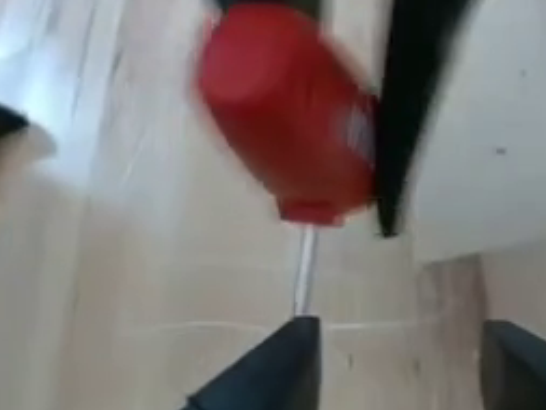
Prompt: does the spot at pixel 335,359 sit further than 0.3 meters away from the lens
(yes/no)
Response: No.

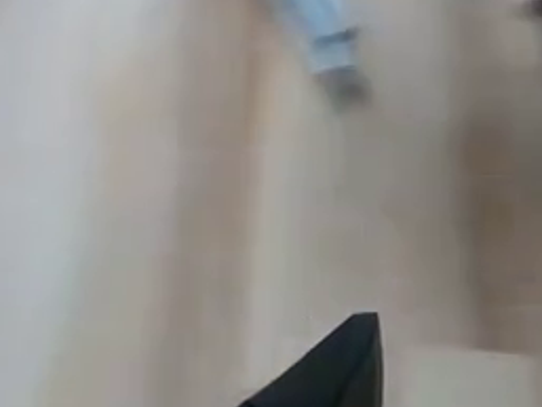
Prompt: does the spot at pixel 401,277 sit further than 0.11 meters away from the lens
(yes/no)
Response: Yes.

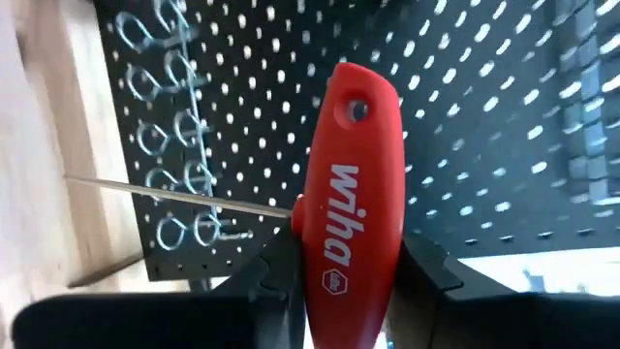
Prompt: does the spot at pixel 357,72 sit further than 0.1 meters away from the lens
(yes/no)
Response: No.

